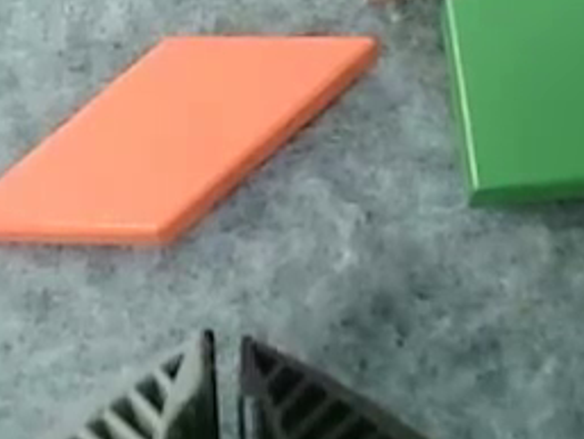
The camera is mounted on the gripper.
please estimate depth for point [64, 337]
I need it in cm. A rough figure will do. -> approx. 15 cm
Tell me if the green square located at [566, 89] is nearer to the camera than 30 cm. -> yes
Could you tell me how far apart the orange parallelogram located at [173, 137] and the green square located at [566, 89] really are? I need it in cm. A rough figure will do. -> approx. 6 cm
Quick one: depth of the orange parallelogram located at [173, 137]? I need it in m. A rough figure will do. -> approx. 0.16 m
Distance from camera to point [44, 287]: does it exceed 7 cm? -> yes
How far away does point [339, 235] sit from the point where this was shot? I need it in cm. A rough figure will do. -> approx. 16 cm
